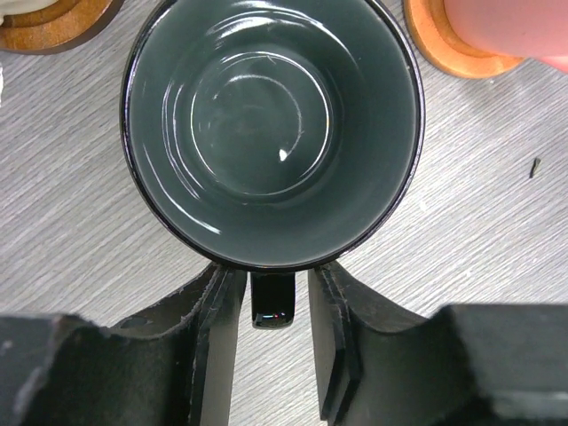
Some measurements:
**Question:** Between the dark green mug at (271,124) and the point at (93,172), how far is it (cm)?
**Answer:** roughly 11.5 cm

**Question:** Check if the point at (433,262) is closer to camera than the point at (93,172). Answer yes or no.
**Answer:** no

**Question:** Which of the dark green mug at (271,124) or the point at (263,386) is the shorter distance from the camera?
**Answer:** the dark green mug at (271,124)

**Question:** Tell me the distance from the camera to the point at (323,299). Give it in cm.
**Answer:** roughly 10.1 cm

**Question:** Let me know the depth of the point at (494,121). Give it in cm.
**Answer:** roughly 20.8 cm

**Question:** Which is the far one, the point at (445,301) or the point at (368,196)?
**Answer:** the point at (445,301)

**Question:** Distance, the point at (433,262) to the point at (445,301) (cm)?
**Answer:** roughly 3.2 cm

